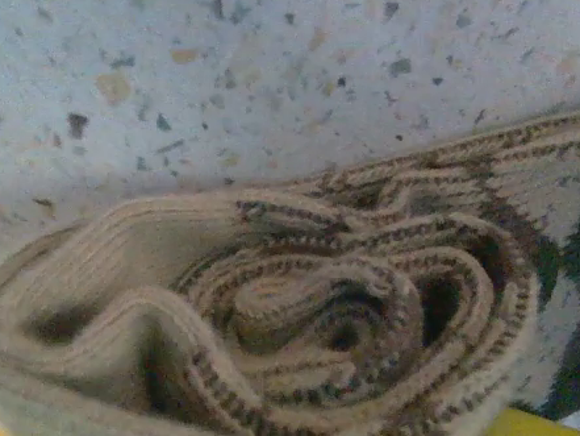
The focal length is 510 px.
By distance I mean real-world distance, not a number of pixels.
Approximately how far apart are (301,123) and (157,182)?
22 millimetres

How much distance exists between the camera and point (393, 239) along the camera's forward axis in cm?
7.5

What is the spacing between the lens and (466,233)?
7.6cm

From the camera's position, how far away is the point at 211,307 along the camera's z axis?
0.070 m

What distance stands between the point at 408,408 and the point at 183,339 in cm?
2.8

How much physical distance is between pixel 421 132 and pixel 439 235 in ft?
0.054

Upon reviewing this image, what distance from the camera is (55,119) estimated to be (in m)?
0.062

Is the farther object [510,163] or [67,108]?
[510,163]

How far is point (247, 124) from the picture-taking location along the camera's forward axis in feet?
0.231

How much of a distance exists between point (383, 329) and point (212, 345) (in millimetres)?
23

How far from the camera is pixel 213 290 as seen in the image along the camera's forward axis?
0.071m

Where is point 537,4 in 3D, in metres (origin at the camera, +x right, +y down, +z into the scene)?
(0.035, -0.031, 0.073)

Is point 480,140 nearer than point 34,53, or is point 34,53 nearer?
point 34,53

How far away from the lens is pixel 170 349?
62mm

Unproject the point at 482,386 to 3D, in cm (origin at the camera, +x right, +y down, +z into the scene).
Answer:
(2.4, 2.1, 6.3)

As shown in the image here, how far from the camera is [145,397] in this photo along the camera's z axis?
2.47 inches

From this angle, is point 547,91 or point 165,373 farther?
point 547,91

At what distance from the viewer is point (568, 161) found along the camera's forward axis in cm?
8.8

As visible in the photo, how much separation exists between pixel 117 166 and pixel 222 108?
1.6 centimetres

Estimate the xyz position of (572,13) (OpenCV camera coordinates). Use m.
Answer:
(0.042, -0.030, 0.076)
